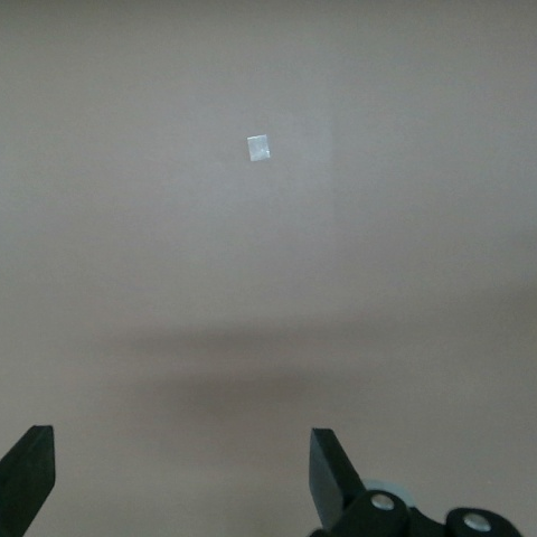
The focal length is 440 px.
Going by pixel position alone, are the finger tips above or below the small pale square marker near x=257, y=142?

In the image, the finger tips are below the small pale square marker near x=257, y=142.

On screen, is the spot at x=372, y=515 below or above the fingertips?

In the image, the spot at x=372, y=515 is below the fingertips.

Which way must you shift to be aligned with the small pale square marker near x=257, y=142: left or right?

I'm going with right.

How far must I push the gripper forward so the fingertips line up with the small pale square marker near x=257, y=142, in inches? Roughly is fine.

Close to 16in.

